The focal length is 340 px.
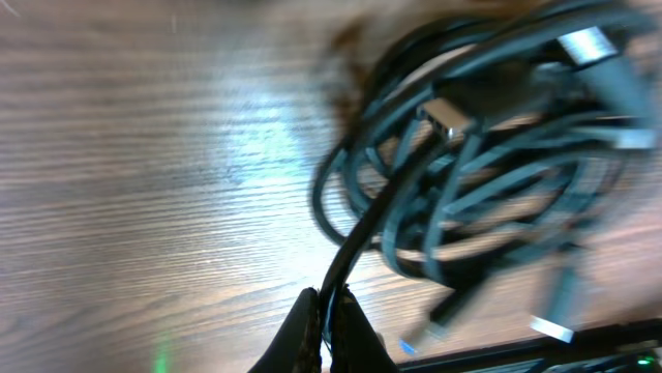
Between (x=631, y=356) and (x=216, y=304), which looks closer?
(x=216, y=304)

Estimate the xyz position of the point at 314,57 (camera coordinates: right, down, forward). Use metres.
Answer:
(-0.005, -0.040, 0.104)

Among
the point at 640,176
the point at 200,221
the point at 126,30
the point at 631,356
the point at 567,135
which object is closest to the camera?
the point at 126,30

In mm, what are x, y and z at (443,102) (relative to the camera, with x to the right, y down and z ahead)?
(30, -23, 89)

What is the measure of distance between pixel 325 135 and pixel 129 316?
171 millimetres

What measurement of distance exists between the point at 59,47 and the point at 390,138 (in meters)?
0.101

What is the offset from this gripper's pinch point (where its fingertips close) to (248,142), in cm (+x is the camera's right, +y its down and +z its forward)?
(-2.9, -5.0, 2.7)

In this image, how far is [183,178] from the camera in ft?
0.428

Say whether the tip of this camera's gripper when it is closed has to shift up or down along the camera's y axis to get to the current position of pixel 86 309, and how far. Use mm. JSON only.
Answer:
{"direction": "down", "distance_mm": 35}

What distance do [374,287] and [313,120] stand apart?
13.7 centimetres

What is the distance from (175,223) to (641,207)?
0.257 m

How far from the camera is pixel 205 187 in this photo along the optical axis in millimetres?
135

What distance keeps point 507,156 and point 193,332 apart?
221 mm

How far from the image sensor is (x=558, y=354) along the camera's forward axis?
0.351 m

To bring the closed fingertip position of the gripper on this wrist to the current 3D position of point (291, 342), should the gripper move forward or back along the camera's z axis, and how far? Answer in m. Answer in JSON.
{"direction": "back", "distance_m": 0.031}

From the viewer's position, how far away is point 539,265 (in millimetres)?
231

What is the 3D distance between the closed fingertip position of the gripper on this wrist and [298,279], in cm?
10.6

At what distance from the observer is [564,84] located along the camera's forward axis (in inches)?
4.03

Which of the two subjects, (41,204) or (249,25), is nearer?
(249,25)

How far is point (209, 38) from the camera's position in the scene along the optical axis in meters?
0.095

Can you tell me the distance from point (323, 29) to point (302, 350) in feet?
0.276

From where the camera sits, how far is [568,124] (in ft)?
0.360

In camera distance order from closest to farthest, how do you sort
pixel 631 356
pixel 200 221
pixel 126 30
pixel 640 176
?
1. pixel 126 30
2. pixel 200 221
3. pixel 640 176
4. pixel 631 356

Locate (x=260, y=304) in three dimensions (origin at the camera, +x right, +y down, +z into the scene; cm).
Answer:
(-4.6, 7.4, 21.3)

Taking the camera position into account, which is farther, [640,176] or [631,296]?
[631,296]

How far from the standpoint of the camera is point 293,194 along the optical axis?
14.5cm

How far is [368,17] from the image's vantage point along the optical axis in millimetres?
97
